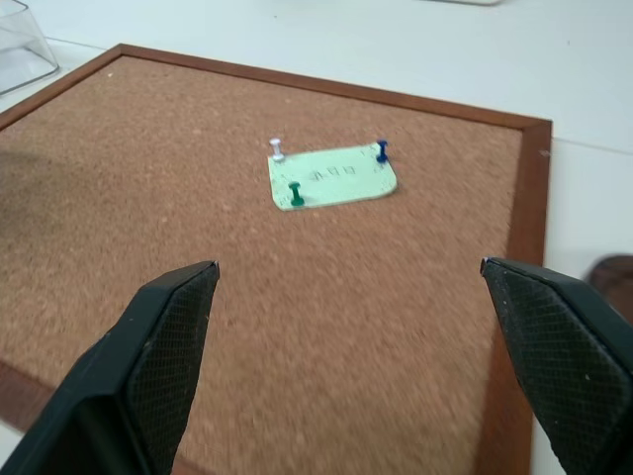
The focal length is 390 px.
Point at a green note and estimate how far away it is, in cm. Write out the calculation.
Location: (333, 177)
Edges: (271, 185), (391, 169)
Span in the image = √((391 - 271)² + (185 - 169)²) = 121 px
Real span ≈ 7.5 cm
Distance = focal length × real span / span in the image = 390 × 7.5 / 121 = 24.2 cm
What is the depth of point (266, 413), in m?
0.150
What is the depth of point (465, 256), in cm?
19.7
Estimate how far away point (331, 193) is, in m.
0.230
